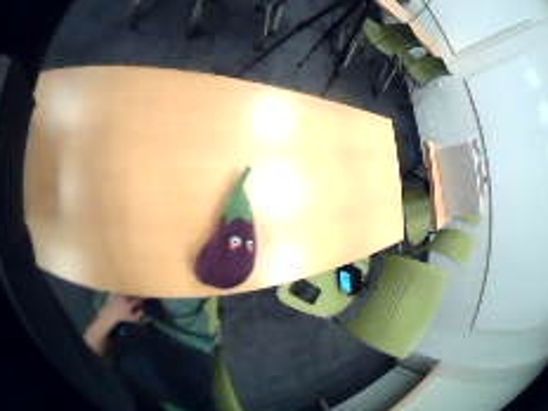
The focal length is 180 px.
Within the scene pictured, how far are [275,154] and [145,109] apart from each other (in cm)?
28.3

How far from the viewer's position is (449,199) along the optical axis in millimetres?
670

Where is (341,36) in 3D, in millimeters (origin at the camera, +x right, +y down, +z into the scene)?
(597, -1572, 1119)

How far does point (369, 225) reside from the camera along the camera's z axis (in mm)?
492

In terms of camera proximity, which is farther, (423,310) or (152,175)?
(423,310)

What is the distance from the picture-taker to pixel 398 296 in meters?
0.703

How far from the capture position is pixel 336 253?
444 mm

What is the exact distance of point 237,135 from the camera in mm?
342

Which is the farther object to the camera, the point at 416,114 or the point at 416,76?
the point at 416,114

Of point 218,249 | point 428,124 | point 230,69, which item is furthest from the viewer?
point 428,124

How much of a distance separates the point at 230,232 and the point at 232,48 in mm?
1356

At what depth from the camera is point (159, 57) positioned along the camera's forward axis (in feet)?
2.570

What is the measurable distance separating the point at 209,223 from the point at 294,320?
1.383 m

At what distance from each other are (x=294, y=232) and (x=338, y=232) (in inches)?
5.19

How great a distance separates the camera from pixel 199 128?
31.3 cm

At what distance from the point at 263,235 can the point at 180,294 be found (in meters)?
0.204

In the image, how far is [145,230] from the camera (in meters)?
0.288

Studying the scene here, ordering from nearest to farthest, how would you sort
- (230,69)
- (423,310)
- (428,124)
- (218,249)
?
(218,249) < (423,310) < (230,69) < (428,124)

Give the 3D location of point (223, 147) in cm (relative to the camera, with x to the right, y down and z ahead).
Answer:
(-10.2, -11.0, 33.3)

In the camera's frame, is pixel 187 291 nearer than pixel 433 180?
Yes

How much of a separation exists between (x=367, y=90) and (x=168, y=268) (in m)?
2.085

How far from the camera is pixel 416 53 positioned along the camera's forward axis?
4.129ft

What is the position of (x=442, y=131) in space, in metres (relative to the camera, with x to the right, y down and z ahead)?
(2.063, -0.840, 1.454)
